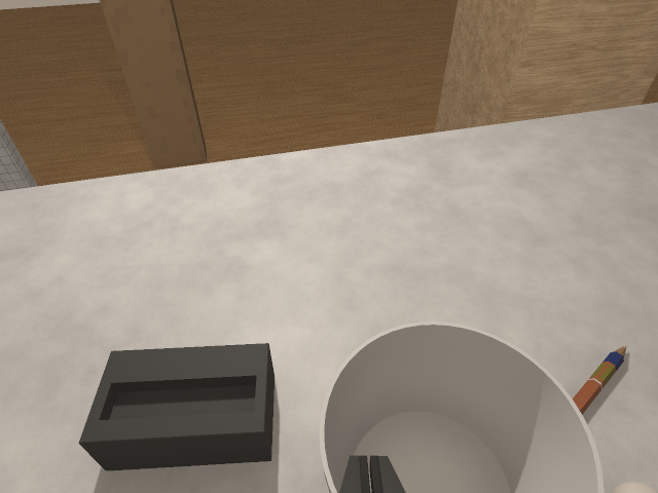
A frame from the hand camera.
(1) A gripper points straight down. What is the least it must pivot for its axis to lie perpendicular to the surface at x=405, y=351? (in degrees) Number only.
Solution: 83
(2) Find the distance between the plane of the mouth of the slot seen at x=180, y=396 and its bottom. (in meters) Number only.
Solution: 0.012
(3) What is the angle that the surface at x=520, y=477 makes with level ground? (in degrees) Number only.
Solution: 77
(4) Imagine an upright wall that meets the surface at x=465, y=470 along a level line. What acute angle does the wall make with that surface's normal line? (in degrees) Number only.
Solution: 0
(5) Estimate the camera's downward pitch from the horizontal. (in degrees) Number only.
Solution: 44
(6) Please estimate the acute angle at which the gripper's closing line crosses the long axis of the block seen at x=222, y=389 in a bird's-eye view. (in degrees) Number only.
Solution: 4
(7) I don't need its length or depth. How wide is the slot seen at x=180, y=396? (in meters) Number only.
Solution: 0.024
